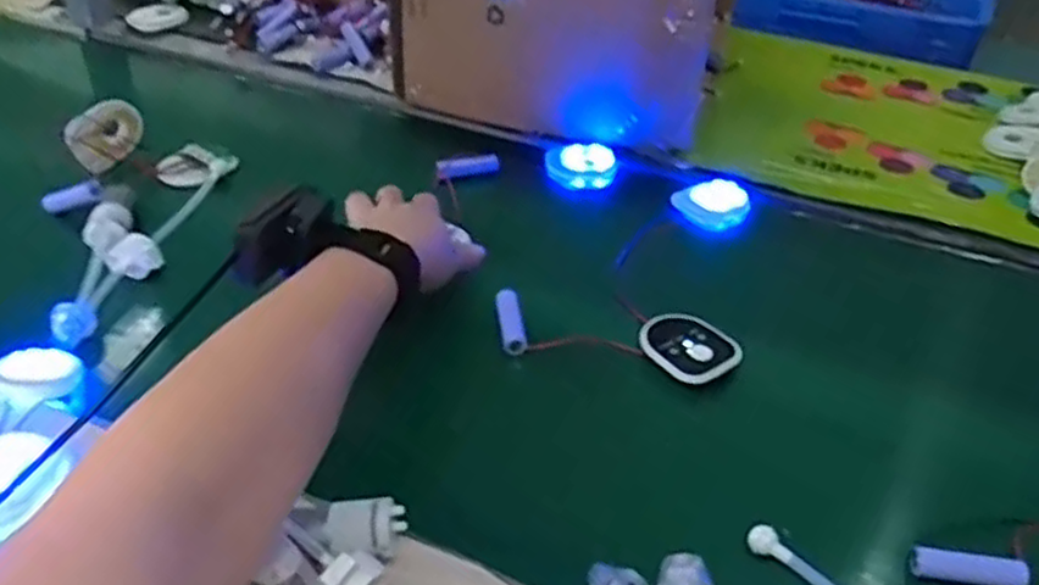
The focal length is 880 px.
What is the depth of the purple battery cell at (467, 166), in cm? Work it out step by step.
Edges: (435, 171), (500, 163)
Real size ~ 5.3 cm
Apparent size = sqrt((500 - 435)**2 + (171 - 163)**2) = 65 px
Distance from the camera = focal length * real size / apparent size = 880 * 5.3 / 65 = 71.8 cm
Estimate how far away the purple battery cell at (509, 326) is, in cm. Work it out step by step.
Edges: (505, 288), (516, 355)
Real size ~ 4.3 cm
Apparent size = sqrt((516 - 505)**2 + (355 - 288)**2) = 68 px
Distance from the camera = focal length * real size / apparent size = 880 * 4.3 / 68 = 55.6 cm
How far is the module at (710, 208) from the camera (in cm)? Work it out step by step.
Edges: (670, 202), (750, 202)
Real size ~ 6.2 cm
Apparent size = 750 - 670 = 80 px
Distance from the camera = focal length * real size / apparent size = 880 * 6.2 / 80 = 68.2 cm
